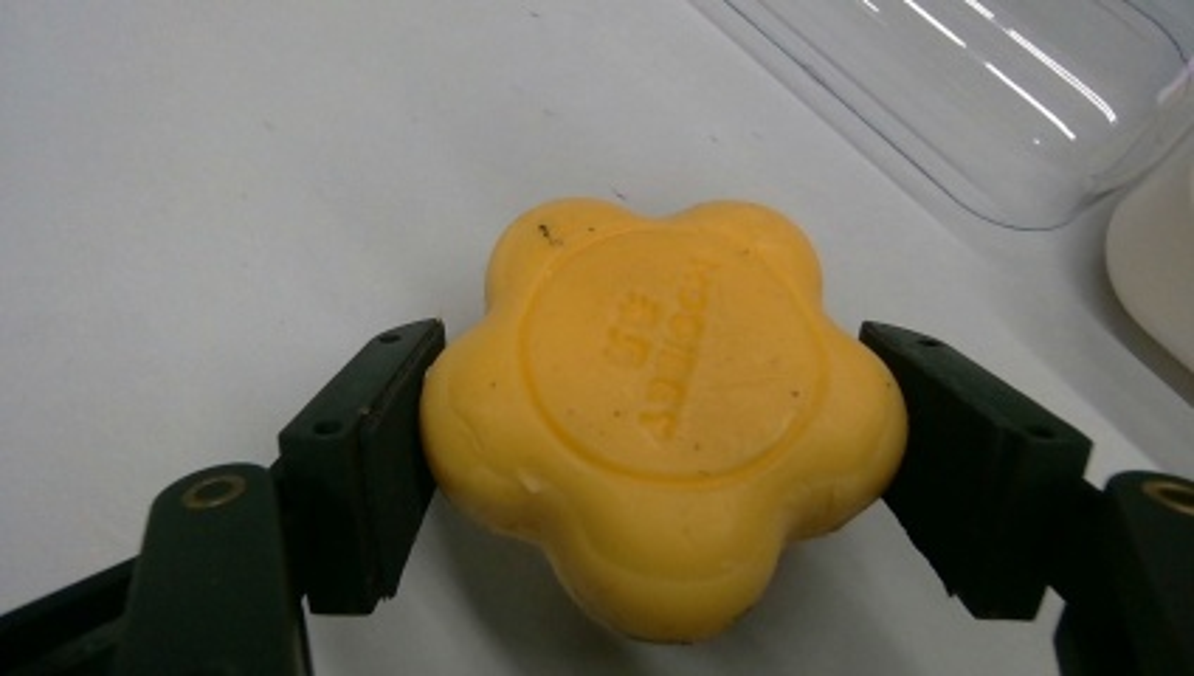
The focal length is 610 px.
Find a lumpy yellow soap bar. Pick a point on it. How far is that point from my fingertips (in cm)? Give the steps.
Where the fingertips would meet: pixel (644, 373), depth ≈ 11.2 cm
Lumpy yellow soap bar: pixel (665, 423), depth ≈ 6.6 cm
Ahead = object depth − fingertip depth = 6.6 − 11.2 = -4.6 cm
Right of the fingertips ≈ -0.1 cm
Down from the fingertips ≈ 0.3 cm
Total distance = √(ahead² + right² + down²) = √((-4.6)² + (-0.1)² + 0.3²) = 4.6 cm
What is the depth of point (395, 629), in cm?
9.7
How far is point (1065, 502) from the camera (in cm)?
6.6
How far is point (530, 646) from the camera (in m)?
0.10
